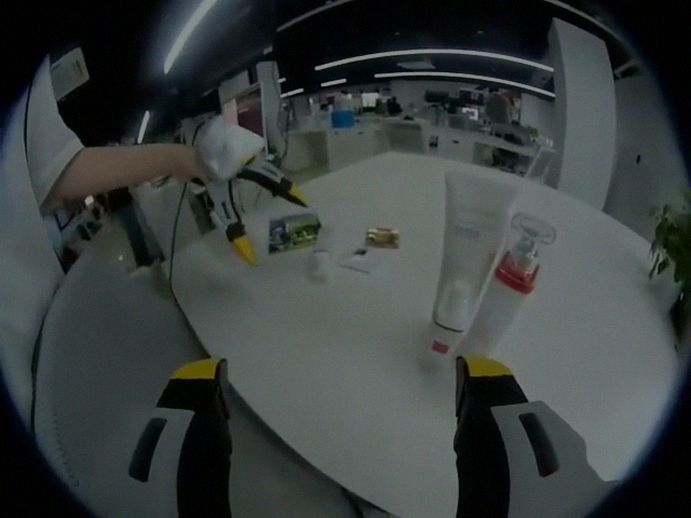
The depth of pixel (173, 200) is 140.2 cm.
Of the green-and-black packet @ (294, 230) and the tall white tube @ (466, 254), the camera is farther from the green-and-black packet.
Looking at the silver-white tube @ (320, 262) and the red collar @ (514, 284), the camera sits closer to the red collar.
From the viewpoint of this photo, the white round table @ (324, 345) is 26.0 cm away.
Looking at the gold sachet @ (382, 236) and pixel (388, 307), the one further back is the gold sachet @ (382, 236).
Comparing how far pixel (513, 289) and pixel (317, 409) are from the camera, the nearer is pixel (513, 289).
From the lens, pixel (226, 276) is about 38.8 cm away.
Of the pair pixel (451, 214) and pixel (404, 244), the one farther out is pixel (404, 244).
